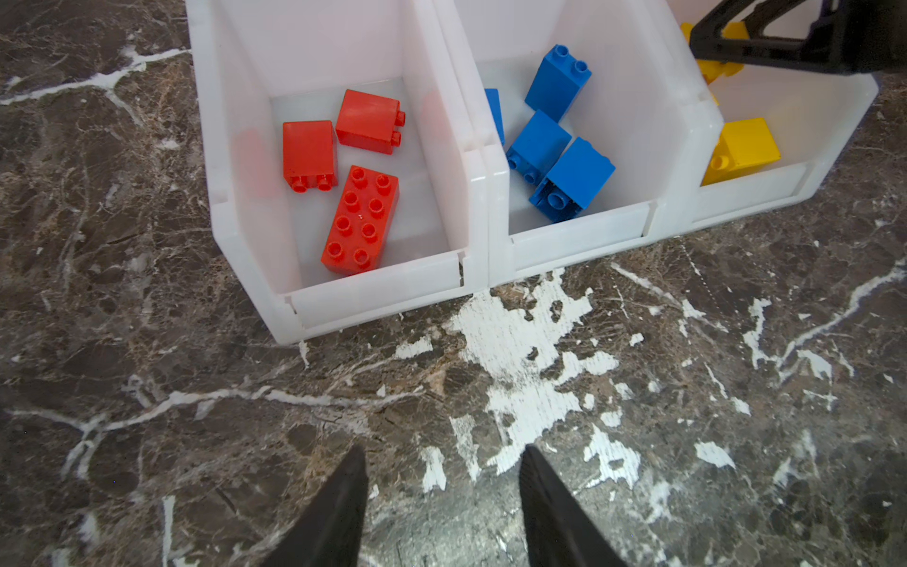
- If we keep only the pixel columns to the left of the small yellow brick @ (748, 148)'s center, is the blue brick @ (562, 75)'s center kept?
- yes
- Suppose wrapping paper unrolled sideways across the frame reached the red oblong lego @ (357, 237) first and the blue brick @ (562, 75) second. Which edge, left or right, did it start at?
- left
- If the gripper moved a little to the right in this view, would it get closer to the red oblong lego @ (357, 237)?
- no
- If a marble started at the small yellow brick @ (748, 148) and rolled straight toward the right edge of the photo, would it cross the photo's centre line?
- no
